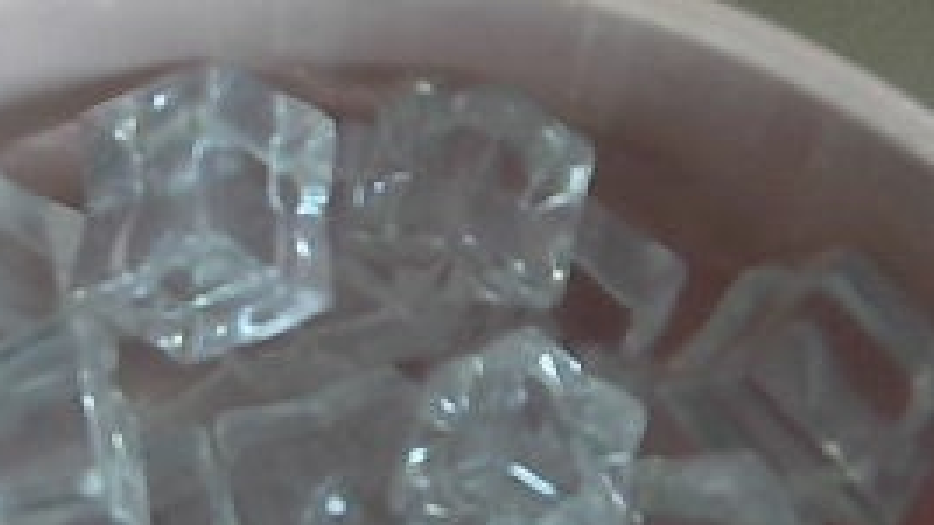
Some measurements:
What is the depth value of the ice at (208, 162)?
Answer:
About 16.5 cm.
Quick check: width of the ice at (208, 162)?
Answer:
About 2.5 cm.
